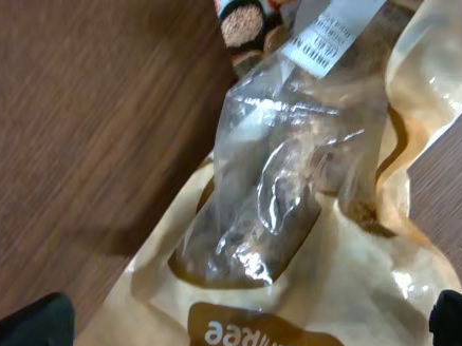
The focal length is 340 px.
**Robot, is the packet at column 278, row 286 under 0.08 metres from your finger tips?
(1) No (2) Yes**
(2) Yes

